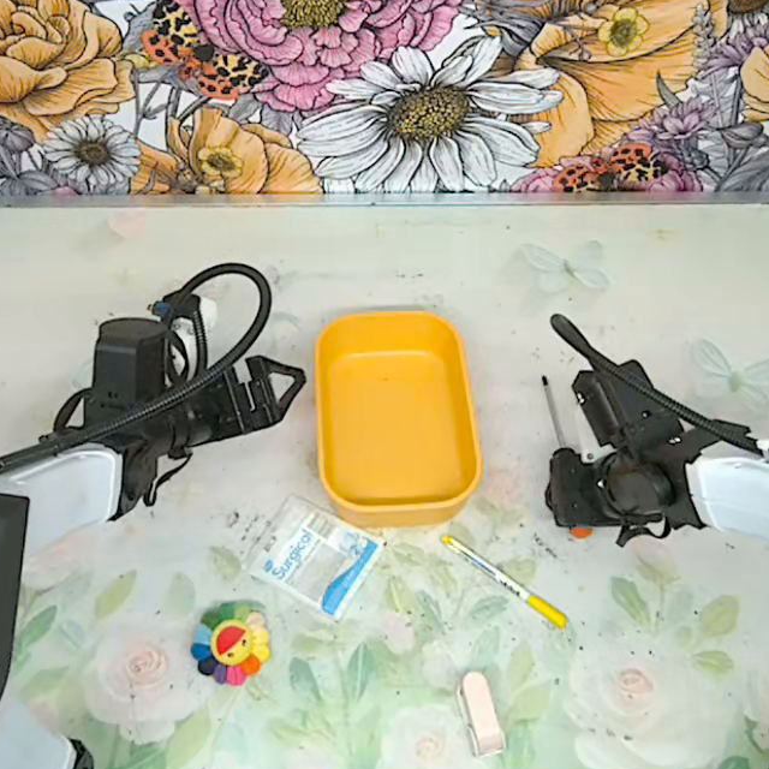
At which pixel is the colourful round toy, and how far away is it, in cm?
(232, 642), 84.9 cm
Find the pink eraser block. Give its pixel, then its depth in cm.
(487, 728), 79.1 cm
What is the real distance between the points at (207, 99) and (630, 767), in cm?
86.1
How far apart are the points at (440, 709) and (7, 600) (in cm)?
47.0
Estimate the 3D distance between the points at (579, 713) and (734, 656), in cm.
16.2
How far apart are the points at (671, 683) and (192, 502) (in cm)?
49.7
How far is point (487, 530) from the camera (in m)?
0.940
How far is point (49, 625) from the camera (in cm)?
87.5
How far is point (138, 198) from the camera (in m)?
1.283
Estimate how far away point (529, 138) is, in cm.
120.5
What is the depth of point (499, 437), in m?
1.010
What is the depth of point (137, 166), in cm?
124.2
